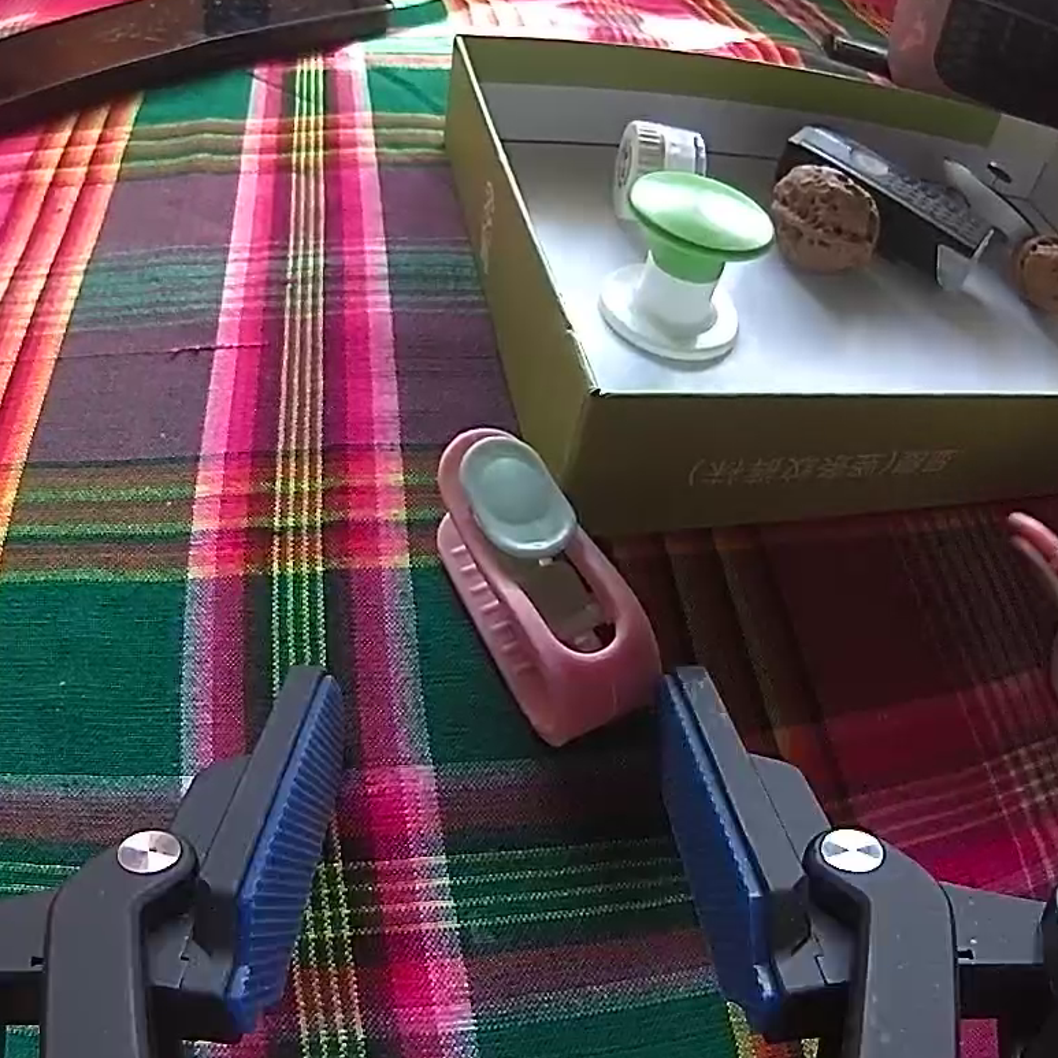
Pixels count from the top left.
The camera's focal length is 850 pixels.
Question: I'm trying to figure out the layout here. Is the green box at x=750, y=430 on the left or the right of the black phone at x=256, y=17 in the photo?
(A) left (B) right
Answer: (B)

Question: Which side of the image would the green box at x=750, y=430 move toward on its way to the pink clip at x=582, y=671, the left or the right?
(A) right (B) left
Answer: (B)

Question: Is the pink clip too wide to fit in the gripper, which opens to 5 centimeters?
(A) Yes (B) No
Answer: (B)

